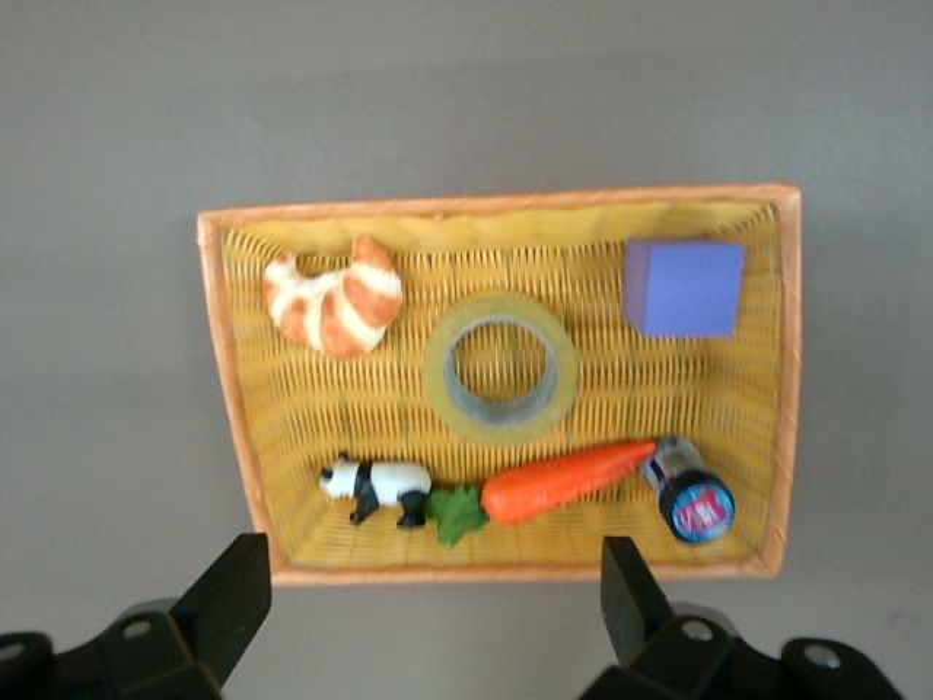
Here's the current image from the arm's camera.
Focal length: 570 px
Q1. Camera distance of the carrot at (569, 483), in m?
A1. 0.441 meters

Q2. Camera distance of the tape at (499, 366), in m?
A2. 0.451 meters

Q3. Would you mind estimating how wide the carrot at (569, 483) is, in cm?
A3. 3.6 centimeters

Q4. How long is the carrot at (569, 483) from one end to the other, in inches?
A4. 5.4 inches

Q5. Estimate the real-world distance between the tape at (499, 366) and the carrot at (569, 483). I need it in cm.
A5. 10.6 centimeters

